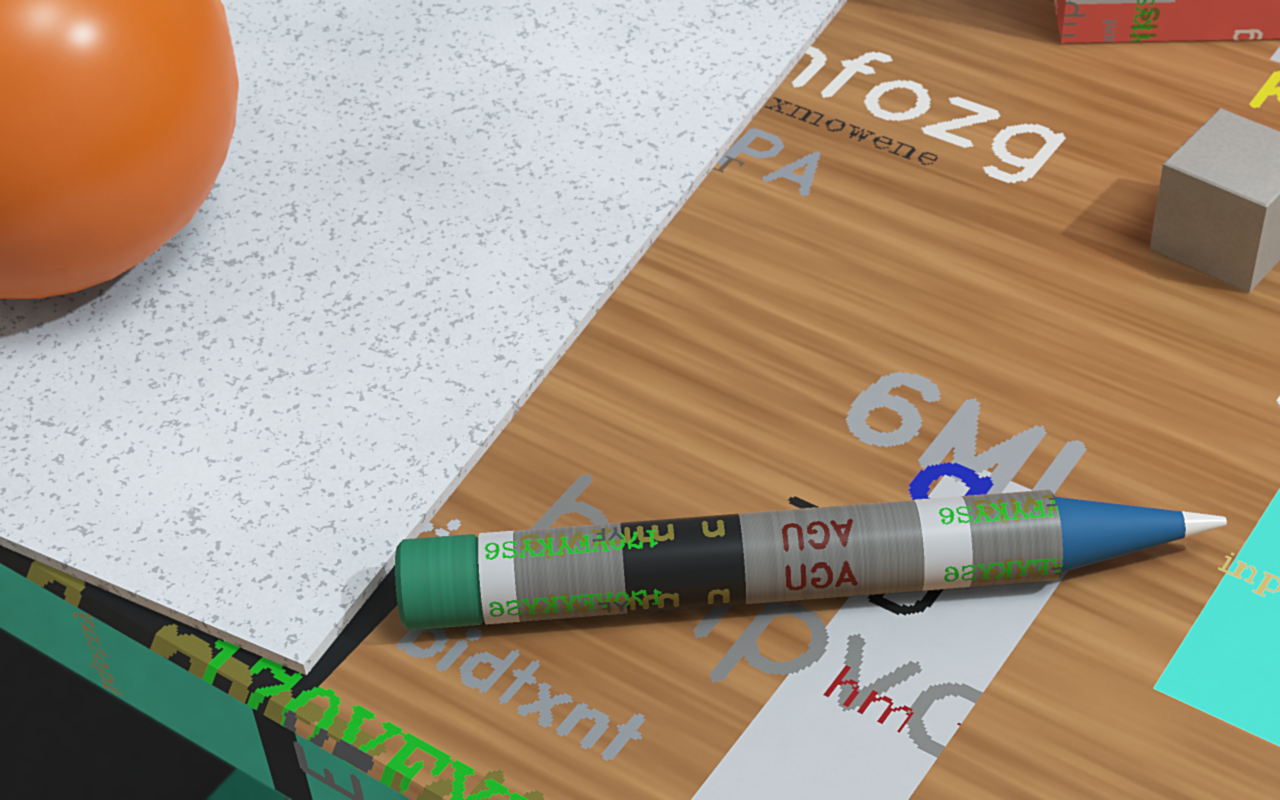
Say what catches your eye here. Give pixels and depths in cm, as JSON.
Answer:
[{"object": "marker", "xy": [769, 556], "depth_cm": 34.7}]

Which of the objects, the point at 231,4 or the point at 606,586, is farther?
the point at 231,4

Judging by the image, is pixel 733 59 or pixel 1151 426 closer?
pixel 1151 426

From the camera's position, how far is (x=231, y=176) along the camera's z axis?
443mm

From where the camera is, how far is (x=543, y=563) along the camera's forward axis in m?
0.347

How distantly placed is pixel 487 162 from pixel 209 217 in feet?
0.190

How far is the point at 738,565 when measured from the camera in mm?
347

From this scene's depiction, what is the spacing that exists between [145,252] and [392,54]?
94 mm

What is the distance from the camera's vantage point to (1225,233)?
15.81 inches

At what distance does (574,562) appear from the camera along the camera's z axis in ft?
1.139

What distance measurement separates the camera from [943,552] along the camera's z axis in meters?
0.347

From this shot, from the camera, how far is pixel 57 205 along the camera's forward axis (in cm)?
37.6

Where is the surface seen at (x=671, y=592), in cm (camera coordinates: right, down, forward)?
(0.5, 3.1, 34.8)

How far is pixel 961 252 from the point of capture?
419 mm

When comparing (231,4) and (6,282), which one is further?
(231,4)

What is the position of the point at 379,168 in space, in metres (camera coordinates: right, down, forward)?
(-0.054, -0.048, 0.443)

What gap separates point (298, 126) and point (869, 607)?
17.5 centimetres

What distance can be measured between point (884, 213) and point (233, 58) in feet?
0.432
